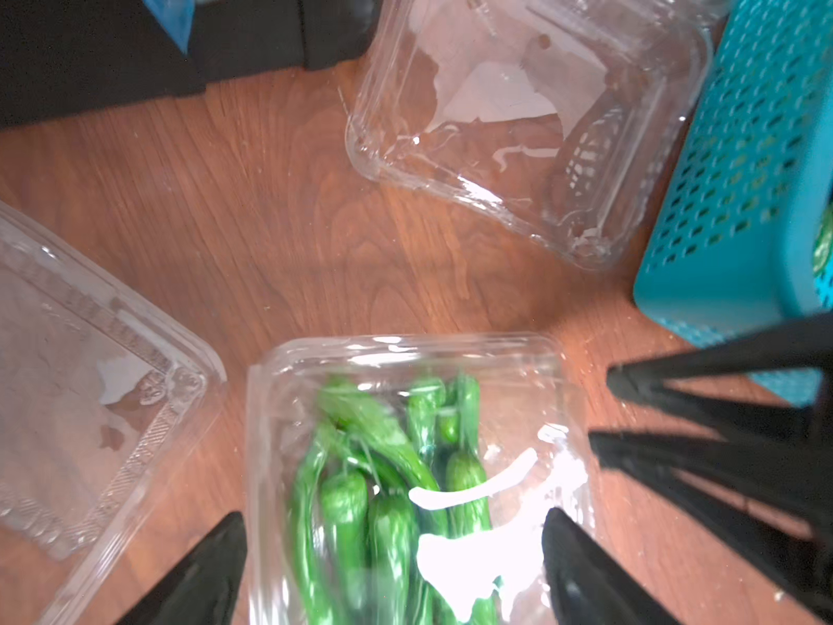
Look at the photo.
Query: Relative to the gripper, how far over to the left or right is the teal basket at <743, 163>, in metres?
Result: 0.175 metres to the right
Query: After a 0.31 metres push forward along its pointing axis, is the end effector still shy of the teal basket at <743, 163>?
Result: No
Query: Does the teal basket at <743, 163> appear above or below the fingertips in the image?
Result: Above
